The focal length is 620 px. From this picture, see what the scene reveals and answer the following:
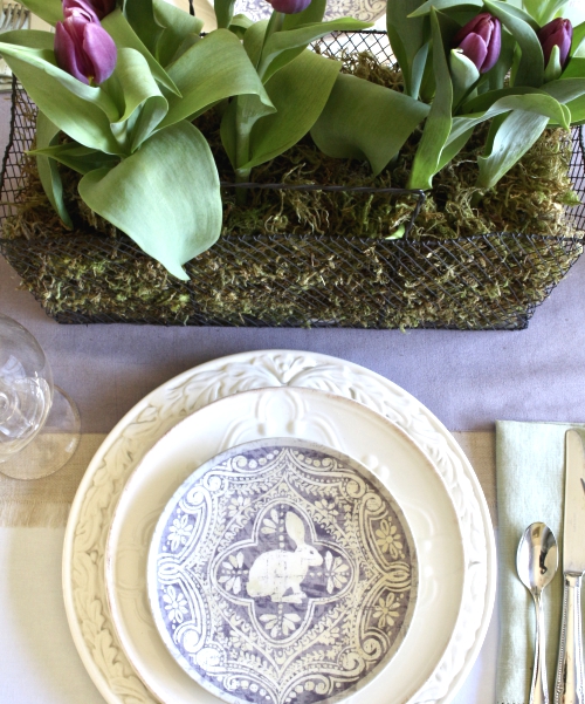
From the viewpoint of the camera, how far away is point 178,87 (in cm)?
35

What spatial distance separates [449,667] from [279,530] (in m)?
0.15

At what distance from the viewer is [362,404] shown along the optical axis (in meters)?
0.46

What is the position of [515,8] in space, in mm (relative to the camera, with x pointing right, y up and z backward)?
(122, 188, -342)

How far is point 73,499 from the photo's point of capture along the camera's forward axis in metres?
0.50

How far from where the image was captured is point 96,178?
0.36 m

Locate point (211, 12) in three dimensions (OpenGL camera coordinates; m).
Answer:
(-0.08, 0.32, -0.59)

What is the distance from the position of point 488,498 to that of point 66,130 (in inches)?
16.3

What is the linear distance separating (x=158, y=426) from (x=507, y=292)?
29 cm

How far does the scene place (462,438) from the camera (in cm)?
54

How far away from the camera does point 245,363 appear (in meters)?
0.51

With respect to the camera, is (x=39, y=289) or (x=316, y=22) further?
(x=39, y=289)

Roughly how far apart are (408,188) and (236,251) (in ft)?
0.39

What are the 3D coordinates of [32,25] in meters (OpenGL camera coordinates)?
(-0.25, 0.31, -0.59)

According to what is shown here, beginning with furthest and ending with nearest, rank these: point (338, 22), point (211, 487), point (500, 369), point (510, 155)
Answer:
point (500, 369) > point (211, 487) > point (510, 155) > point (338, 22)

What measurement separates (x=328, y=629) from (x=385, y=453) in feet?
0.43

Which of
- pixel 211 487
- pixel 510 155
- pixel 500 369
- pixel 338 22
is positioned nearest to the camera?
pixel 338 22

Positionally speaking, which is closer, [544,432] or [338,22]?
[338,22]

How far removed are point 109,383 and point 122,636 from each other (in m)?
0.21

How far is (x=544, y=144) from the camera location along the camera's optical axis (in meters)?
0.43

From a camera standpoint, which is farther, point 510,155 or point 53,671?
point 53,671

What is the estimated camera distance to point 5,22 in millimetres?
578

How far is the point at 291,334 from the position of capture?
0.55 metres
